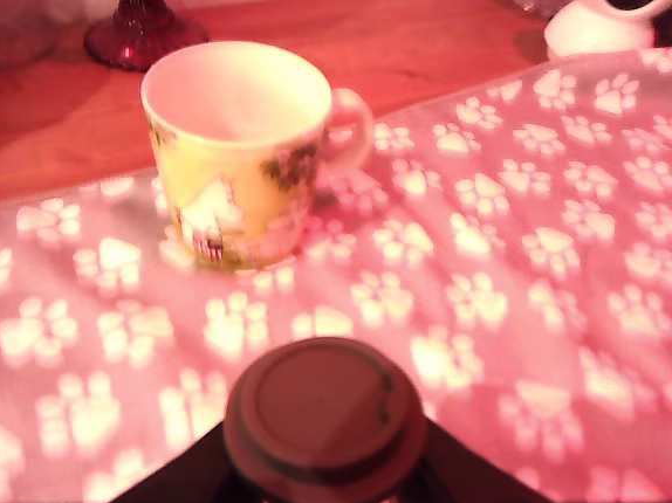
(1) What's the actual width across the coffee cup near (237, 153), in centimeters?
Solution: 10.7
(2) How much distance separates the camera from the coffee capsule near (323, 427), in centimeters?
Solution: 8.5
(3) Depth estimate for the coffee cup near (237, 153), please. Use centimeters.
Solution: 20.5
